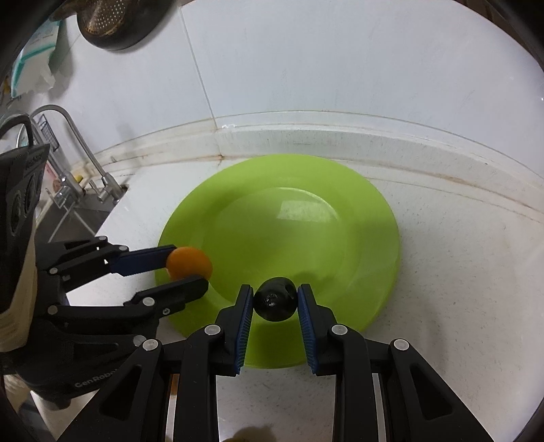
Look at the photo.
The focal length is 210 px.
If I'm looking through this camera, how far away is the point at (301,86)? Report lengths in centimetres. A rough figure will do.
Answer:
19 cm
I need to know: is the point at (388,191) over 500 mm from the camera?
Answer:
nope
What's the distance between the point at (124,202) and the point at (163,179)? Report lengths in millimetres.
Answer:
82 mm
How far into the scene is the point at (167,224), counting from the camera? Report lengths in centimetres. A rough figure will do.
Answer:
20 cm
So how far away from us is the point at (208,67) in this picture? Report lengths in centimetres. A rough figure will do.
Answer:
19 cm
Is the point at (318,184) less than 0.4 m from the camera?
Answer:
yep
